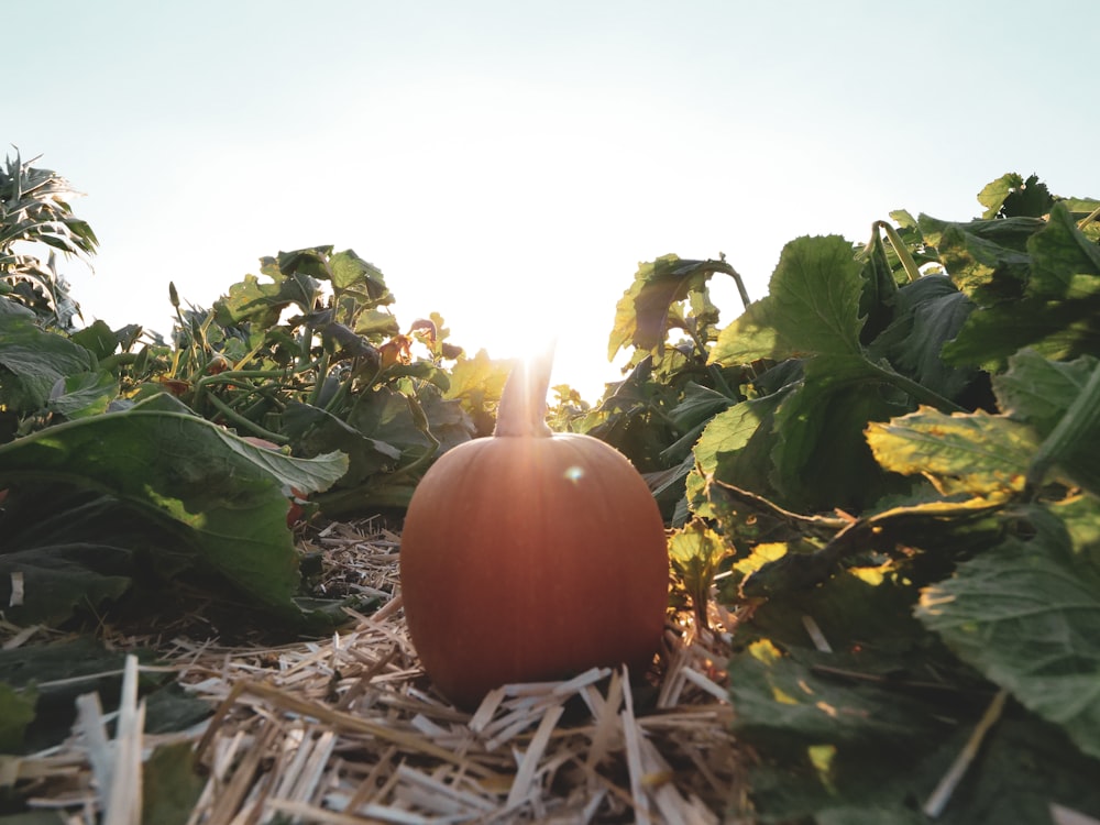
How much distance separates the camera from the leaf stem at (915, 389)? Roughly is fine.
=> 42 in
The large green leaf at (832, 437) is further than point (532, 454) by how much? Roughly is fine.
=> 10 in
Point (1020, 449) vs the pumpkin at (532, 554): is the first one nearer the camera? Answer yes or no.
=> yes
